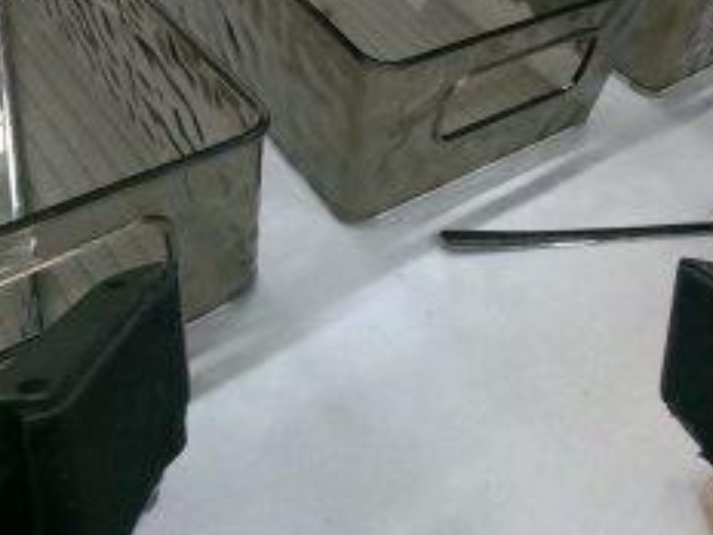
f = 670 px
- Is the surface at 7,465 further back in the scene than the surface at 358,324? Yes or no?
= No
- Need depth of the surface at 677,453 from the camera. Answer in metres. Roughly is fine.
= 0.22
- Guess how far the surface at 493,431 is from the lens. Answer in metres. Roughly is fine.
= 0.22
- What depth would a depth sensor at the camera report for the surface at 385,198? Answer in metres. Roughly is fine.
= 0.26
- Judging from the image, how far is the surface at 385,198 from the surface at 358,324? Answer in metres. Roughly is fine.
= 0.05
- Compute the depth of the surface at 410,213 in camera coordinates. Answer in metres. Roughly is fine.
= 0.27
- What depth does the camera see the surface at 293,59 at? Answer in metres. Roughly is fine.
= 0.24
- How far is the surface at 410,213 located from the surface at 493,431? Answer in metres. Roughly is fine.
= 0.10
